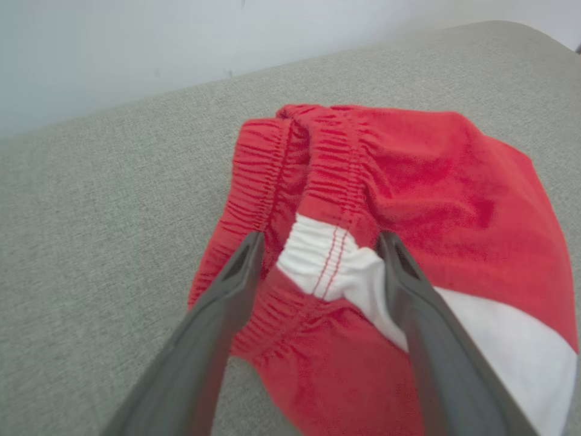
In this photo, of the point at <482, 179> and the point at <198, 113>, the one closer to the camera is the point at <482, 179>.
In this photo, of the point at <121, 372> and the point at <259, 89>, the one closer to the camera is the point at <121, 372>.
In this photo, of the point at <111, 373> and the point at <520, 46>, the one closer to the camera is the point at <111, 373>.
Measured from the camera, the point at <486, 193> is twelve centimetres away.
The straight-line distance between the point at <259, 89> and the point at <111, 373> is twenty-two centimetres.
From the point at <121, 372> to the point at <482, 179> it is seventeen centimetres.
